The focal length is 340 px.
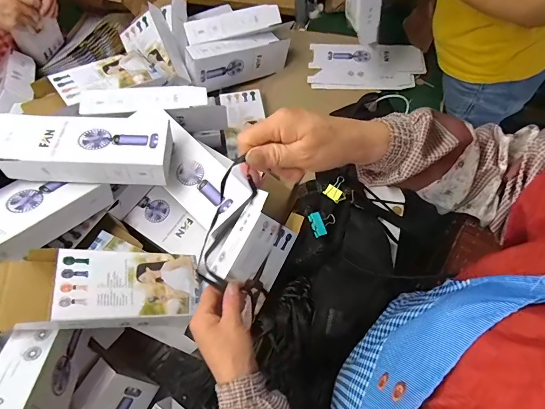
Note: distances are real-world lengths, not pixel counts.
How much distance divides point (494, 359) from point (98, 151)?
1.679ft

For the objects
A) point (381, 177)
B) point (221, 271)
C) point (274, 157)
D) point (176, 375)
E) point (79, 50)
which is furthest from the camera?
point (79, 50)

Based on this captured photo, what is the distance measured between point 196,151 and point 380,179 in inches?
13.78

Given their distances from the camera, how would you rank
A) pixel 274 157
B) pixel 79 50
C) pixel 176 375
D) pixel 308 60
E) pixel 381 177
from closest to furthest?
pixel 274 157, pixel 381 177, pixel 176 375, pixel 79 50, pixel 308 60

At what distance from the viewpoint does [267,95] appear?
93.0 cm

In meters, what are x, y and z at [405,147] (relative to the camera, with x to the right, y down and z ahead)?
(0.122, -0.053, 0.312)

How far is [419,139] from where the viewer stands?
0.31 metres

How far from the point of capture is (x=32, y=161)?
46.9 centimetres

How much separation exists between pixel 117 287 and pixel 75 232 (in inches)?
6.75

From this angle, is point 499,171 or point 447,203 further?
point 447,203

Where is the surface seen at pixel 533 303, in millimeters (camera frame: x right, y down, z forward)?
(173, 65, 225)

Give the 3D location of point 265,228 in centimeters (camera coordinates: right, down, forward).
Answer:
(-1.1, 3.8, 53.4)

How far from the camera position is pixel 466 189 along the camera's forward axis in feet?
1.09

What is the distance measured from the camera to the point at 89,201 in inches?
20.89

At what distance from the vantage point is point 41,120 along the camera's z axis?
51.5cm

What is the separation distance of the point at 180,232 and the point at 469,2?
68.9cm

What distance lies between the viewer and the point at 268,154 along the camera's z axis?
30.0 cm

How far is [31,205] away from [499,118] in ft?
3.25

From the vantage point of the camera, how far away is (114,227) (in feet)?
1.96

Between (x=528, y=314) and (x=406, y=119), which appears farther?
(x=406, y=119)

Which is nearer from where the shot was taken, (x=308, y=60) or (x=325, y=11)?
(x=308, y=60)

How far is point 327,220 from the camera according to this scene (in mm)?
575

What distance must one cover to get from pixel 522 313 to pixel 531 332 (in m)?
0.02
